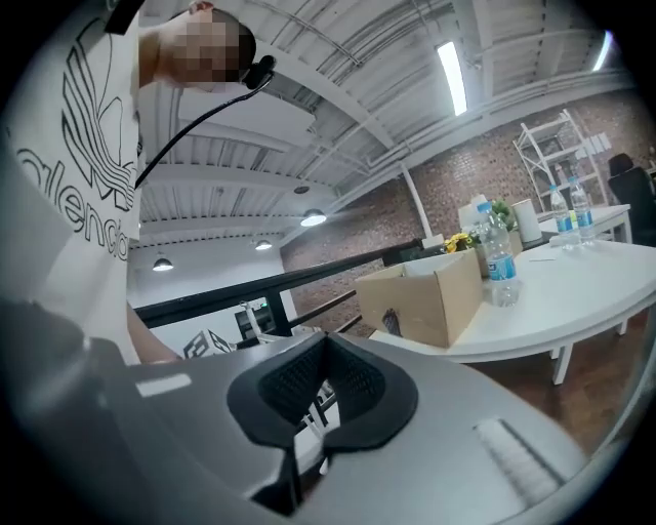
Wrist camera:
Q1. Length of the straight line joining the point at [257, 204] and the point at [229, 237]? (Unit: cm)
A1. 178.5 cm

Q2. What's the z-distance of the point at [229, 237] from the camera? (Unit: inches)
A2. 157.7 in

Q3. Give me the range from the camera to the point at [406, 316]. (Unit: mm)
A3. 207 mm

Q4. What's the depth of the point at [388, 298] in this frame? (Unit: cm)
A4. 23.1 cm

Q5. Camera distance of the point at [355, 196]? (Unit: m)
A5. 3.349 m

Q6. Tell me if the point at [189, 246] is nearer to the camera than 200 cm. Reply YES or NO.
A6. NO

